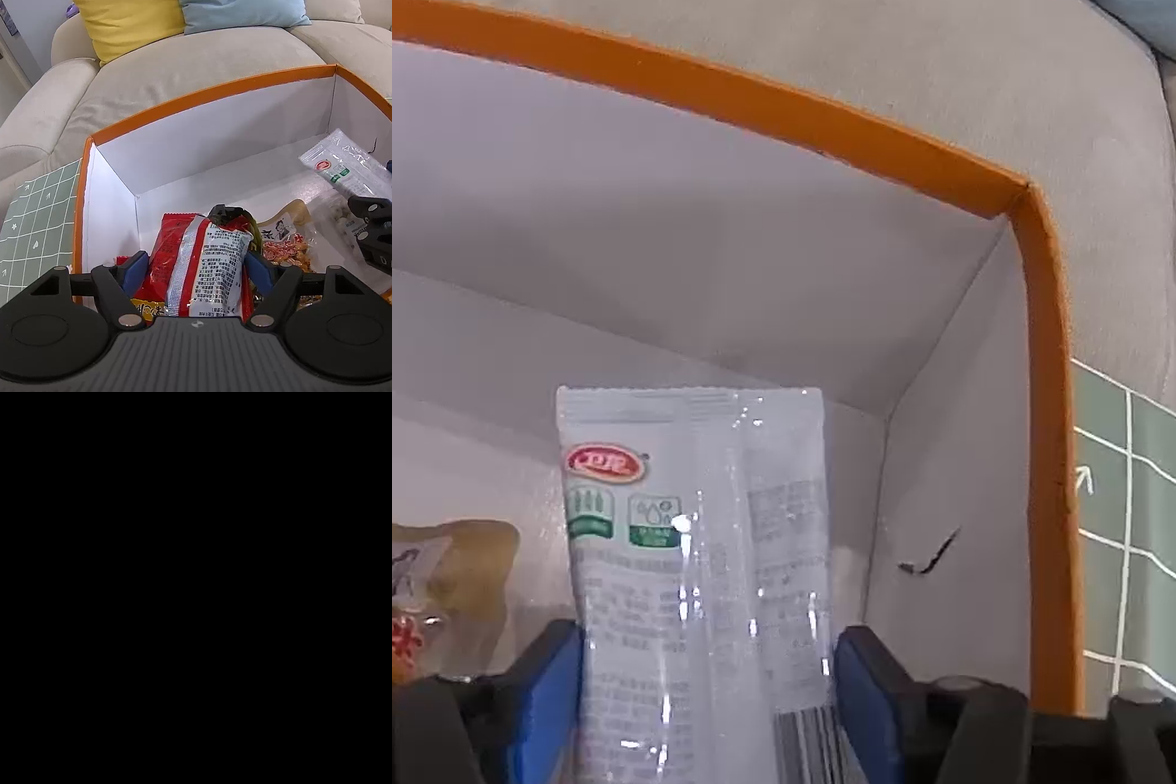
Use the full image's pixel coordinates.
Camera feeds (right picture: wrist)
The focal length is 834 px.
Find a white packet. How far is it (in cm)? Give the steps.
Pixel: (699, 586)
Edge pixels: (579, 621), (830, 611)
Size in the image = √((830 − 579)² + (621 − 611)²) = 251 px
True size ≈ 4.3 cm
Depth = focal length × true size ÷ size in the image = 834 × 4.3 ÷ 251 = 14.3 cm
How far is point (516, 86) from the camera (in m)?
0.207
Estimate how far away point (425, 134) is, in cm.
22.4
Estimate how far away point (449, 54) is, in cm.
20.1
